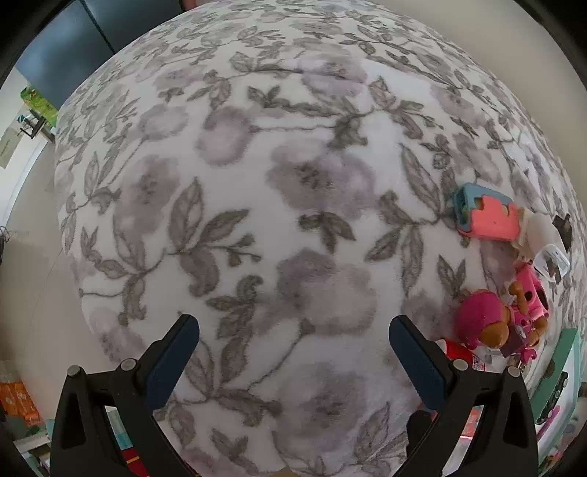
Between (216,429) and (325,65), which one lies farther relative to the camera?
(325,65)

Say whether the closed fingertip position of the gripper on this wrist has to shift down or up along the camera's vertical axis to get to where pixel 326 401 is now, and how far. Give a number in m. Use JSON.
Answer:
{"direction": "down", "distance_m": 0.059}

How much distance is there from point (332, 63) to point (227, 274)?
213mm

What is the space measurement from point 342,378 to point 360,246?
8.3 centimetres

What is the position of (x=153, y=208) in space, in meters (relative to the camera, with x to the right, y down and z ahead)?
(-0.103, -0.032, 0.143)

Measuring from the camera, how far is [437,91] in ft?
0.489

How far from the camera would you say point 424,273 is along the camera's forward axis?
13.1cm

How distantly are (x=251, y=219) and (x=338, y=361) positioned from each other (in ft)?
0.338

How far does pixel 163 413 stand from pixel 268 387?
88mm

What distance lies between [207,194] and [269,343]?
104mm

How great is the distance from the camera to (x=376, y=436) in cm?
11.1

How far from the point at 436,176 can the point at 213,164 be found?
17.0cm

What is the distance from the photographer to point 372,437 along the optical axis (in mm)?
111

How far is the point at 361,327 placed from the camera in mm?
126

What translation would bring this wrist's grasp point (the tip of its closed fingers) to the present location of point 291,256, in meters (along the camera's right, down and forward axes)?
(0.000, -0.032, 0.004)

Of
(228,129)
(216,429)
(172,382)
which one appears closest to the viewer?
(172,382)

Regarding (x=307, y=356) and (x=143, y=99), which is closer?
(x=307, y=356)

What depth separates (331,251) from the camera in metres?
0.134

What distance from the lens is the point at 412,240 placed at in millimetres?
135

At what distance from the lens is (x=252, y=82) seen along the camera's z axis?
16.4 cm

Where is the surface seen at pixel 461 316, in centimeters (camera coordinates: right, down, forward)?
(10.9, 4.2, 11.1)

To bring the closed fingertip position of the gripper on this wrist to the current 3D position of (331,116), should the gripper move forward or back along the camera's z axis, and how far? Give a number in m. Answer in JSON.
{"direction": "forward", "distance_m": 0.023}

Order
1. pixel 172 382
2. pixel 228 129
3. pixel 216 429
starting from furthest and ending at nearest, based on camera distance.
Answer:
pixel 228 129 > pixel 216 429 > pixel 172 382

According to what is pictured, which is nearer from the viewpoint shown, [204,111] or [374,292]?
[374,292]

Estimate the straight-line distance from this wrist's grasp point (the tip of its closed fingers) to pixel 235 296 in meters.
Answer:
0.035

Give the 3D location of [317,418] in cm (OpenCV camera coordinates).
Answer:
(1.6, 10.6, 11.5)

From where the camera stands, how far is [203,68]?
0.173 meters
